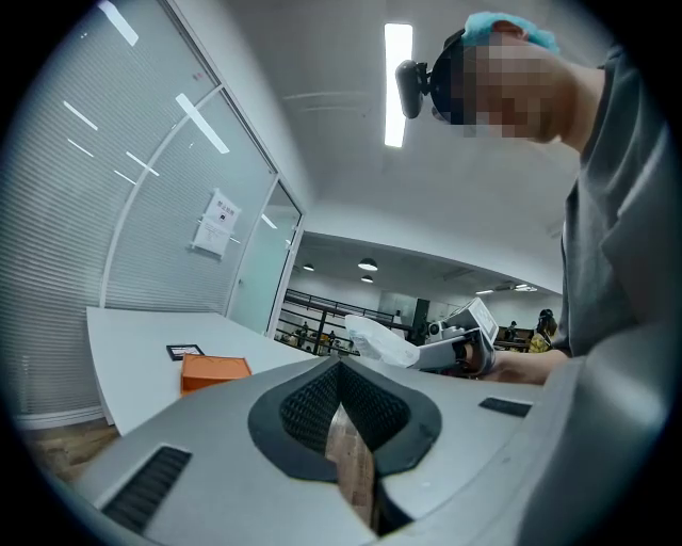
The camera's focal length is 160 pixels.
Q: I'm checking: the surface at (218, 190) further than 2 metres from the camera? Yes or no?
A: No
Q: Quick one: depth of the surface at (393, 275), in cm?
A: Around 452.2 centimetres
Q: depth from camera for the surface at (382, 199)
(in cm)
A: Around 263.3 centimetres
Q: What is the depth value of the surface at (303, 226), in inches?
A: Around 105.2 inches
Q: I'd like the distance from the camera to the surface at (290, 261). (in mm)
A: Around 2525 millimetres
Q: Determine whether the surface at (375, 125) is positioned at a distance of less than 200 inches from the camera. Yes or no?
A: Yes
